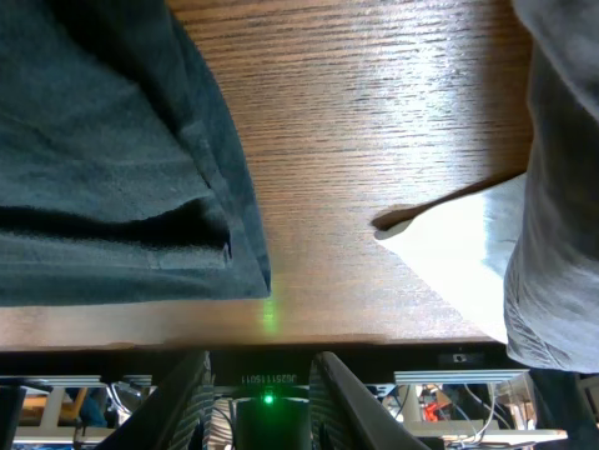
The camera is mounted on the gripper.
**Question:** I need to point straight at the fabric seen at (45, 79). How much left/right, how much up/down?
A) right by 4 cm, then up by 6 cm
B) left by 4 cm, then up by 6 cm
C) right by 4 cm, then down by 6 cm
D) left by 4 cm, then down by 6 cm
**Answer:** B

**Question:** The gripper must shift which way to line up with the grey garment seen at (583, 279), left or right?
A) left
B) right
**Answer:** B

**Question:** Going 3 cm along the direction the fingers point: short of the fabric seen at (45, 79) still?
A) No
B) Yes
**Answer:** A

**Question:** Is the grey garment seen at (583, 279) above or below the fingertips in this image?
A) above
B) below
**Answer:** A

